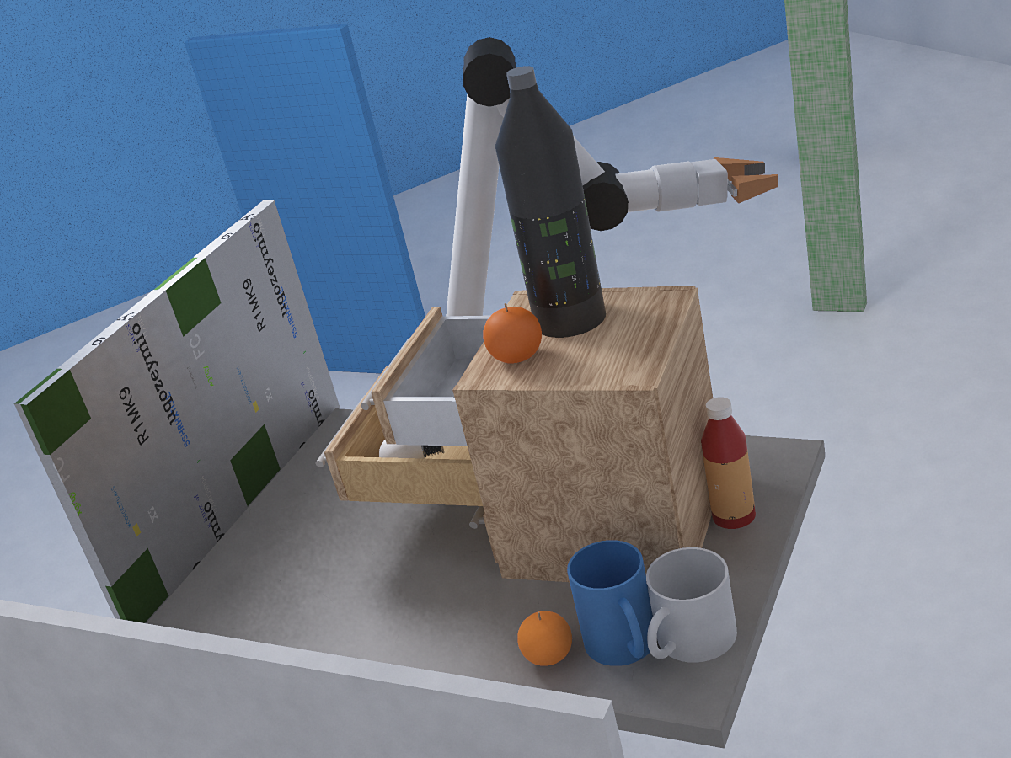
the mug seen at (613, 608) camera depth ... 1.38 metres
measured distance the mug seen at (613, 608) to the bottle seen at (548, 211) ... 0.44 metres
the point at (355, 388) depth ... 3.55 metres
